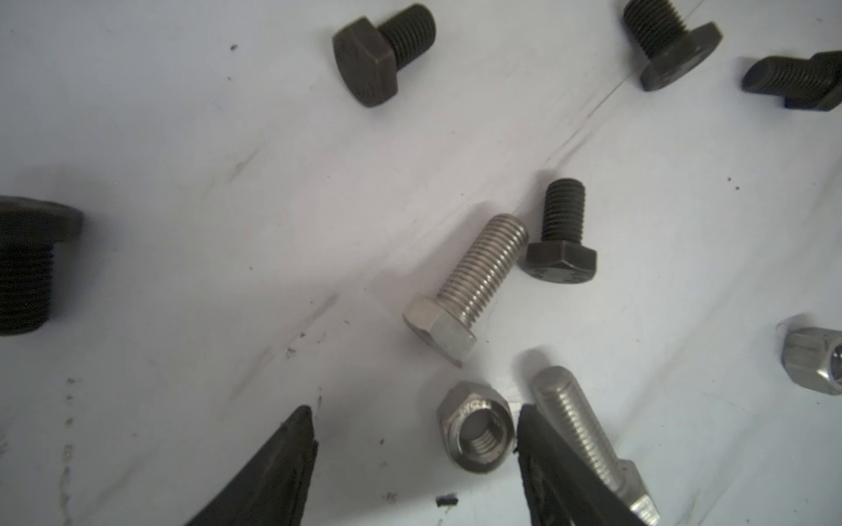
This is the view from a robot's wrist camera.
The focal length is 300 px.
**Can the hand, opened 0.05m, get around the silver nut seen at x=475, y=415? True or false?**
True

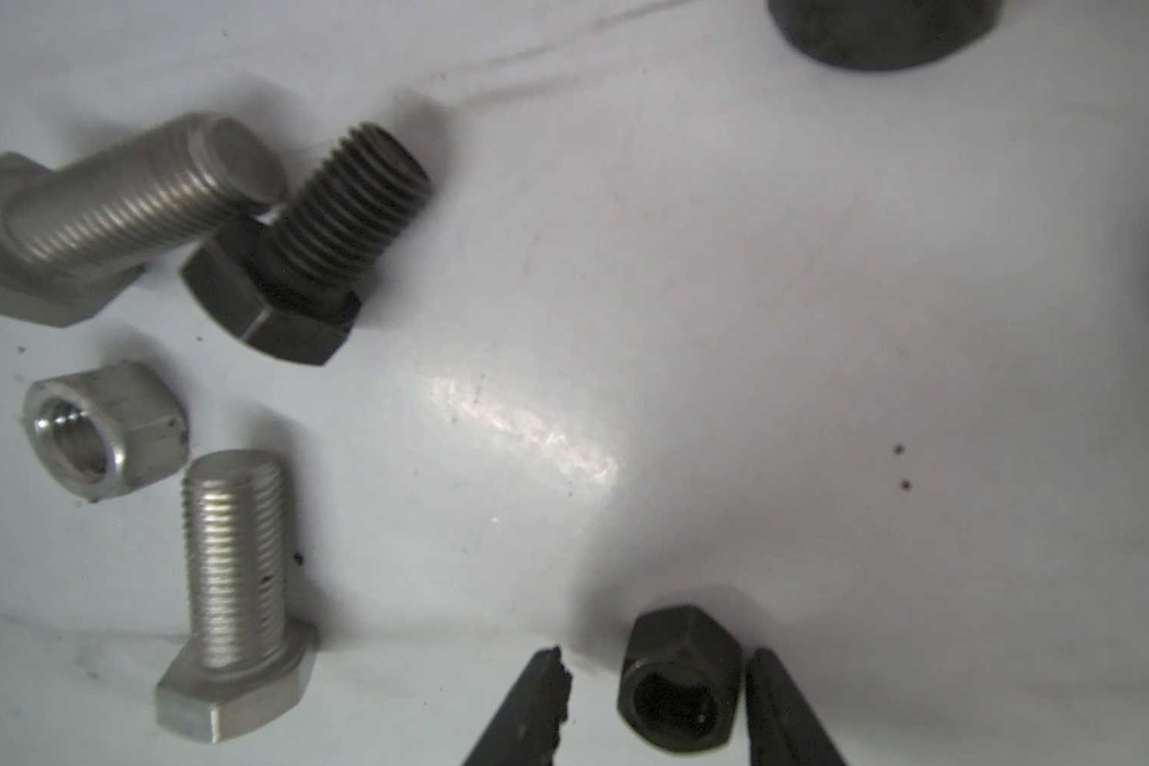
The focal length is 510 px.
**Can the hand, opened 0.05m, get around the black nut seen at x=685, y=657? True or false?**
True

